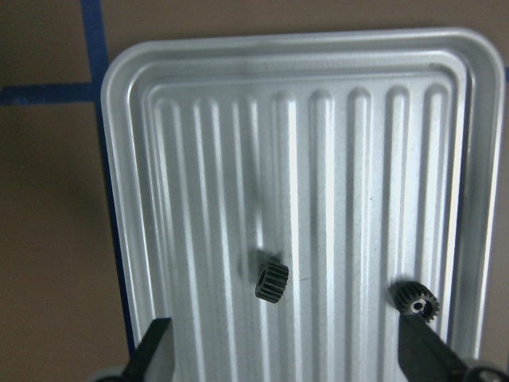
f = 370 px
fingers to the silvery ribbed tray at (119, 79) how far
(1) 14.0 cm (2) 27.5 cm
1
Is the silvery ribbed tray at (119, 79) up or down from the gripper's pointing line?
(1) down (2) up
2
